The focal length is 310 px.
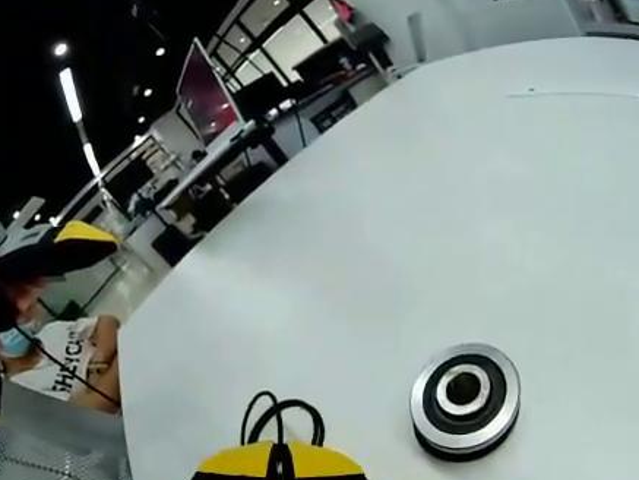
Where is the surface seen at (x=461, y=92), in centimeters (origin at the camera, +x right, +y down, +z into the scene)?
(24.4, -25.5, 44.5)

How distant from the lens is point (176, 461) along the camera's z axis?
5.74 inches

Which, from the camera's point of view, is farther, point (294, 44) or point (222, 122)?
point (294, 44)

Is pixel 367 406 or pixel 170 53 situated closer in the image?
pixel 367 406

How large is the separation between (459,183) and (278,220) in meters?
0.232

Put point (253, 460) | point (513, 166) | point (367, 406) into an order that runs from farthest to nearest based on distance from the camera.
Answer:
point (513, 166) → point (367, 406) → point (253, 460)

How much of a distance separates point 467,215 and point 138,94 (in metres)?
4.504

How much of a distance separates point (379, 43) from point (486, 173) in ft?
7.355

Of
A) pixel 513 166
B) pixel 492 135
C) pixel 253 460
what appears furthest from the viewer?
pixel 492 135

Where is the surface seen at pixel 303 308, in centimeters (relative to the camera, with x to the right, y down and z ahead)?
(-1.1, 4.8, 21.4)

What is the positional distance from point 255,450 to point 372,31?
242.1cm

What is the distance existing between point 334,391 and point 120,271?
4.346 m

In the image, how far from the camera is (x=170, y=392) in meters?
0.213

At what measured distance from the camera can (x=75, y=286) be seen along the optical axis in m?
3.155

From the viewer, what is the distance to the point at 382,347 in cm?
15.0

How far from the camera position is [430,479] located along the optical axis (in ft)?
0.274

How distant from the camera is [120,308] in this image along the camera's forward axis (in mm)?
3084

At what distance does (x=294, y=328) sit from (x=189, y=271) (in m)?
0.313

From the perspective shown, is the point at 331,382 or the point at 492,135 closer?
the point at 331,382

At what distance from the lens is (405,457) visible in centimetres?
9.7

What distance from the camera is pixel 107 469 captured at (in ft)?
0.506

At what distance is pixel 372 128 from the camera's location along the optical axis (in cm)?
52.5

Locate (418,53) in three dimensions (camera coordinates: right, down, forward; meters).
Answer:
(0.713, -1.301, 1.782)
